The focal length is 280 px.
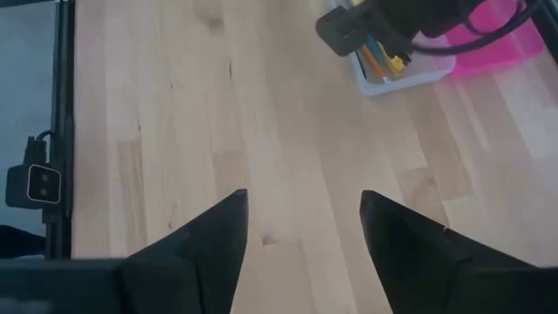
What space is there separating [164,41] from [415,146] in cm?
40.2

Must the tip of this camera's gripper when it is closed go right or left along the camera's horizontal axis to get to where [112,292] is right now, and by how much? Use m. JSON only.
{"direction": "left", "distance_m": 0.031}

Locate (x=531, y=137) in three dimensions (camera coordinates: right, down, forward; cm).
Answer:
(35.2, -2.5, 38.5)

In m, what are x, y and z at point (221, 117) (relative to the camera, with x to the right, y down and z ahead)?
(-0.077, -0.054, 0.397)

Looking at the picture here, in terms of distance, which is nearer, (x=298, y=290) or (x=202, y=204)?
(x=298, y=290)

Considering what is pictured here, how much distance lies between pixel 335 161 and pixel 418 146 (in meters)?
0.118

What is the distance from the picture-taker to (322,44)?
430 mm

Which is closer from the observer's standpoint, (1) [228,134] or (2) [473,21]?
(1) [228,134]

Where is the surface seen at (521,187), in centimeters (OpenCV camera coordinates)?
(32.1, 4.1, 36.6)

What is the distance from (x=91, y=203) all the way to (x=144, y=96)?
162 millimetres

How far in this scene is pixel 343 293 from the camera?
0.330 metres

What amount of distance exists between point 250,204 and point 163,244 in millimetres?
299

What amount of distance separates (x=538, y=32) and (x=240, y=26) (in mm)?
444

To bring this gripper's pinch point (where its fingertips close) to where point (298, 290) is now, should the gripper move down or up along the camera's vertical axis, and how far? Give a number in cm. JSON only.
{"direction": "down", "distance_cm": 14.1}

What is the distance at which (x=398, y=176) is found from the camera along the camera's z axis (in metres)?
0.371

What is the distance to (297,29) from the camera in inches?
17.25

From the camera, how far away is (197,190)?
367mm

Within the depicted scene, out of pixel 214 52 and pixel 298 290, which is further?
pixel 214 52

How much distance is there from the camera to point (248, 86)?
0.410 metres

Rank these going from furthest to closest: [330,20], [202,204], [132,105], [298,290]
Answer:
[132,105] > [202,204] > [298,290] > [330,20]

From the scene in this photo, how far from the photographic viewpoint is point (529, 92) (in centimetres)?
40.5

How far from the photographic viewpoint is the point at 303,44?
0.430 metres

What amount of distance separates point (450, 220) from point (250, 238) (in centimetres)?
25.3

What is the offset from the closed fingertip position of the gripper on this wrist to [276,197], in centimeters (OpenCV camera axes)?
(-1.1, 3.5, 25.4)

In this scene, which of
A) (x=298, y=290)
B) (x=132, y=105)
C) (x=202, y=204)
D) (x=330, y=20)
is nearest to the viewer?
(x=330, y=20)

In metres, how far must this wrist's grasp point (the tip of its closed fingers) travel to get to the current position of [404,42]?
0.252

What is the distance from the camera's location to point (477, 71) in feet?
1.349
